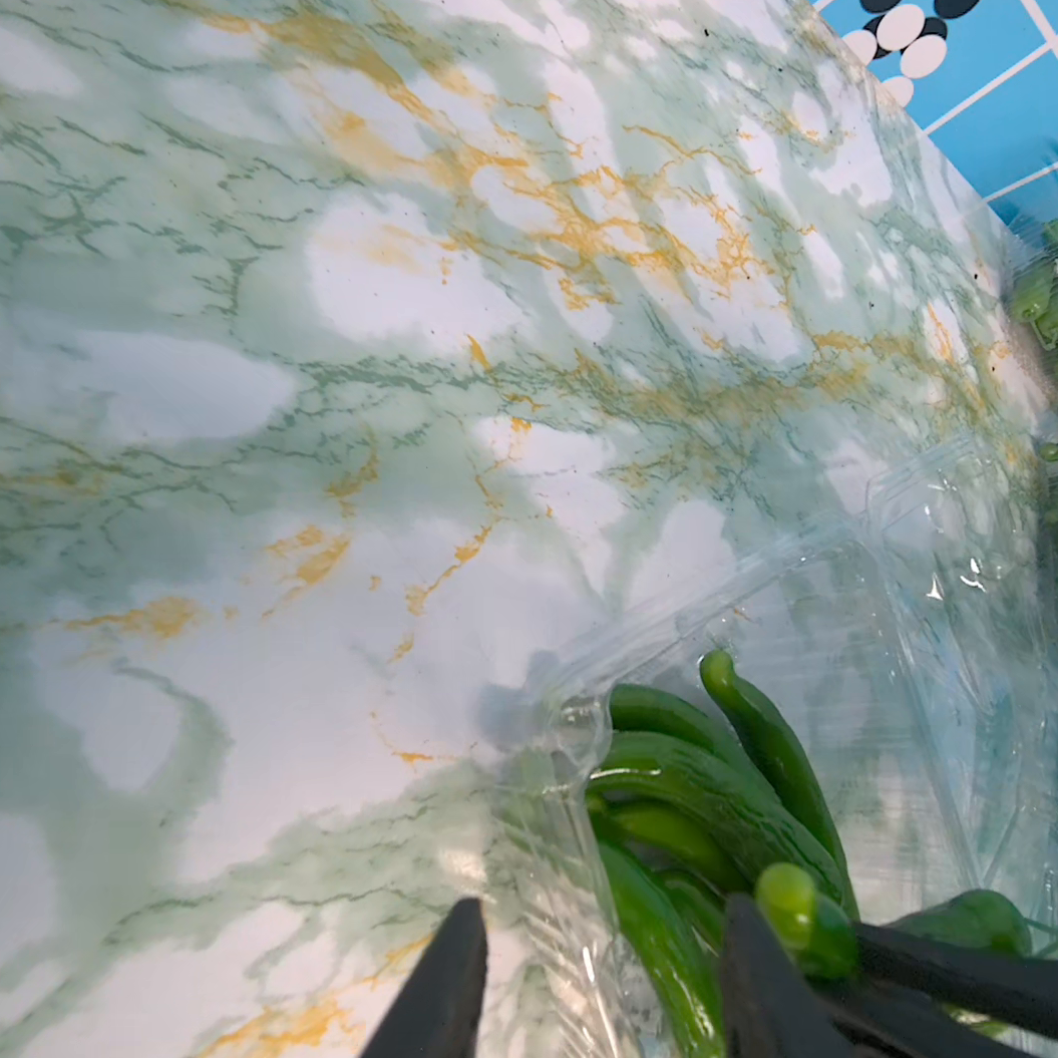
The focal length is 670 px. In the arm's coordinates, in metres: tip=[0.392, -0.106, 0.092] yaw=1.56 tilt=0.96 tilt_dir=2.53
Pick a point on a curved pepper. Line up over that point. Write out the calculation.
Curved pepper: pixel (769, 736)
Spot straight below the gripper: (373, 862)
Gap right in the picture ~ 0.114 m
Gap up in the picture ~ 0.027 m
Picture right, in the arm's axes = (cos(yaw), sin(yaw)) = (cos(1.56), sin(1.56)) = (0.011, 1.000)
Picture up, in the arm's axes = (-sin(yaw), cos(yaw)) = (-1.000, 0.011)
Move = gap right * picture right + gap up * picture up = 0.114 * (0.011, 1.000) + 0.027 * (-1.000, 0.011) = (-0.026, 0.114) m
New position = tip + move = (0.392, -0.106) + (-0.026, 0.114) = (0.366, 0.008) m
Distance to move = sqrt((-0.026)**2 + 0.114**2) = 0.117 m
Lined up before the move (within 0.02 m)? 0.117 >= 0.02, so no
